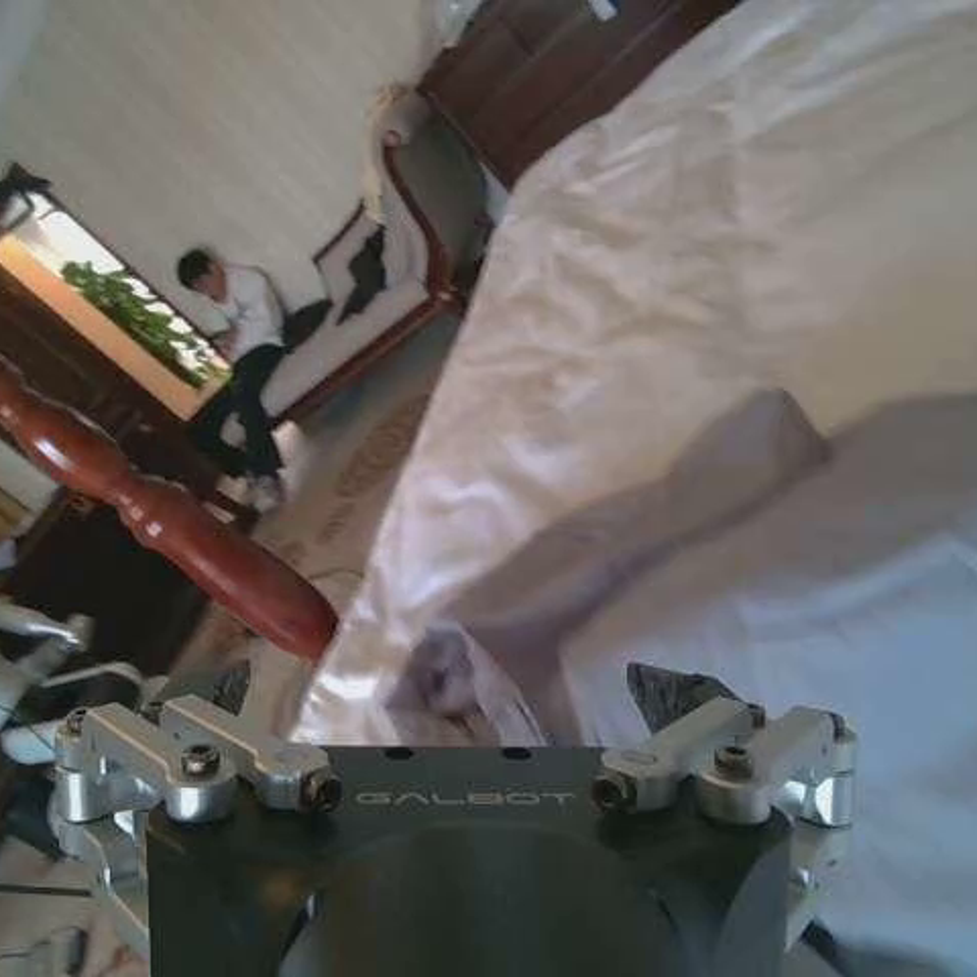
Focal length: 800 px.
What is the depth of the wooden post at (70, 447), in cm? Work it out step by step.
True span ≈ 7.9 cm
Opposite edges: (51, 474), (90, 422)
Span in the image = sqrt((90 - 51)^2 + (474 - 422)^2) = 65 px
Distance = focal length * true span / span in the image = 800 * 7.9 / 65 = 97.2 cm
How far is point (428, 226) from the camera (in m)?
3.147
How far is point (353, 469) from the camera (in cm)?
347.6
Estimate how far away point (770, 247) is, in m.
0.754
